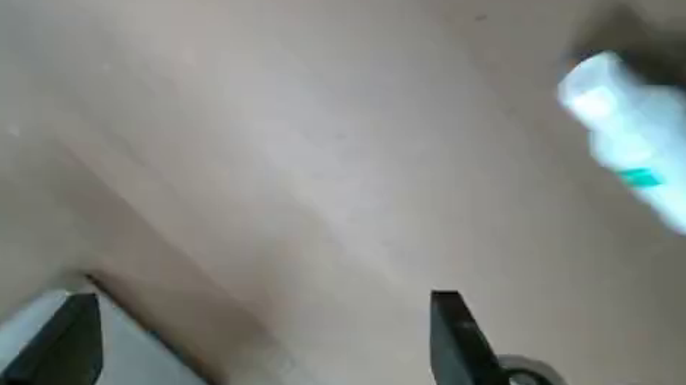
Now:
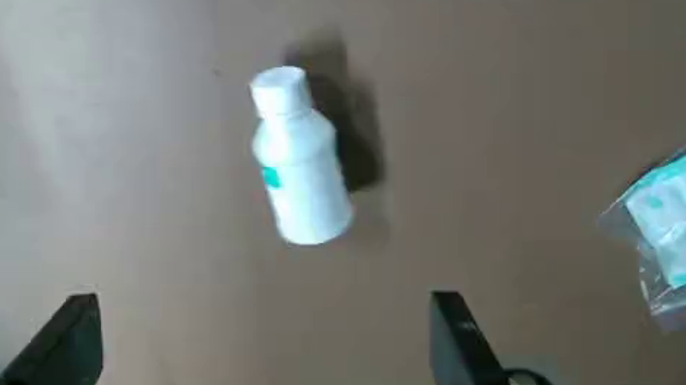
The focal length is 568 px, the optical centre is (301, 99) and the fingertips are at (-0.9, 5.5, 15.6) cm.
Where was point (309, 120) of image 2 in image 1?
[649, 100]
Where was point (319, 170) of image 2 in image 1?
out of view
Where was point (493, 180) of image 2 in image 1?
out of view
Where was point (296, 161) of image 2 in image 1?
[662, 149]
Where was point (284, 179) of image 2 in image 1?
[661, 173]
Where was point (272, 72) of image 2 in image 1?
[577, 75]
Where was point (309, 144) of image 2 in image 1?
[665, 123]
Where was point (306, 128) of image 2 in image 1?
[650, 109]
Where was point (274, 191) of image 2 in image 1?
[653, 190]
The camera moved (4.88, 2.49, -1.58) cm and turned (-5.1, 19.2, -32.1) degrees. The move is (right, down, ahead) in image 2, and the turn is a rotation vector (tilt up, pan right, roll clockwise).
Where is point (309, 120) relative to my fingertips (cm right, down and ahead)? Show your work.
In image 1: (649, 100)
Lens distortion: small
Without the rotation = (649, 100) rotated by (5.1, -19.2, 32.1) degrees = (399, 168)
Disparity in x = 399 - 309 = 90 px
Pixels from centre = 399 - 301 = 98 px
Depth = (focal length * move right - pixels from centre * move ahead) / disparity = (568 * 4.88 - 98 * (-1.58)) / 90 = (2771.84 - (-154.84)) / 90 = 2926.68 / 90 = 32.5 cm
Right of the camera = (x - centre x) * depth / focal length = (309 - 301) * 32.5 / 568 = 0.5 cm
Down from the camera = (y - centre y) * depth / focal length = (120 - 99) * 32.5 / 568 = 1.2 cm
From the fingertips = (right, down, depth) - fingertips = (0.5, 1.2, 32.5) - (-0.9, 5.5, 15.6) = (1.4, -4.3, 16.9) cm
Between the fingers? no
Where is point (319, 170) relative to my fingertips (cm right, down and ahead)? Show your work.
In image 1: out of view, so can't triangulate
Estimated depth ~ 32.1 cm
Right of the camera = (x - centre x) * depth / focal length = (319 - 301) * 32.1 / 568 = 1.0 cm
Down from the camera = (y - centre y) * depth / focal length = (170 - 99) * 32.1 / 568 = 4.0 cm
From the fingertips = (right, down, depth) - fingertips = (1.0, 4.0, 32.1) - (-0.9, 5.5, 15.6) = (1.9, -1.5, 16.5) cm
Between the fingers? no
